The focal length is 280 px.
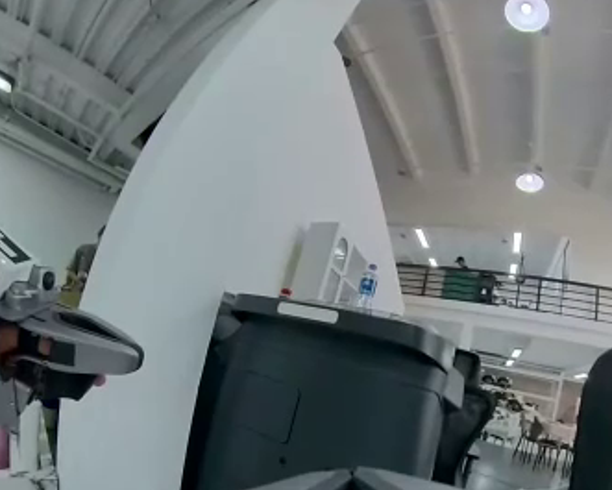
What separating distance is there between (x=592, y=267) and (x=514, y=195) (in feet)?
6.98

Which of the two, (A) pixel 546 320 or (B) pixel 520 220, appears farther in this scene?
(B) pixel 520 220

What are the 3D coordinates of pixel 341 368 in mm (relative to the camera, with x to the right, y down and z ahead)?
(63, 232, 489)

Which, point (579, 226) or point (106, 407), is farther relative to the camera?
point (579, 226)

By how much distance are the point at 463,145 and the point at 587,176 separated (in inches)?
99.34

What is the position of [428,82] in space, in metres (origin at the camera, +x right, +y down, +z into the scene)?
(1.977, -2.961, 4.585)

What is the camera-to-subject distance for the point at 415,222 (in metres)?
6.15

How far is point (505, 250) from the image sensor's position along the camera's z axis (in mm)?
5095

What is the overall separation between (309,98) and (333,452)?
98.4 cm

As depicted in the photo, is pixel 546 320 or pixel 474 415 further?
pixel 546 320

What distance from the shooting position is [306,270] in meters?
2.10

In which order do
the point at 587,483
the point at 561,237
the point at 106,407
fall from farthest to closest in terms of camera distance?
1. the point at 561,237
2. the point at 106,407
3. the point at 587,483

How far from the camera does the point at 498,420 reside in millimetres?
3830

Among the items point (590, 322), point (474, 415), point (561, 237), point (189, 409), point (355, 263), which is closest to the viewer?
point (189, 409)

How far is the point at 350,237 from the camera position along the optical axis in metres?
2.36

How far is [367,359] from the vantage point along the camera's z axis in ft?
1.57

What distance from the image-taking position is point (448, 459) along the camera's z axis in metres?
0.89

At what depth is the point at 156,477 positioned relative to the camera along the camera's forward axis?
0.44m

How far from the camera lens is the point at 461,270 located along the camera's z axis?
17.814 ft

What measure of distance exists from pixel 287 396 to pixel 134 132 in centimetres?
306.0

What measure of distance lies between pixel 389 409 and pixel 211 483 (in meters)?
0.47

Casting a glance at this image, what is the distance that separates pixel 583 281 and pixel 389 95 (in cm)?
514.1

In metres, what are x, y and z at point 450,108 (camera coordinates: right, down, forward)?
(2.504, -2.663, 4.793)
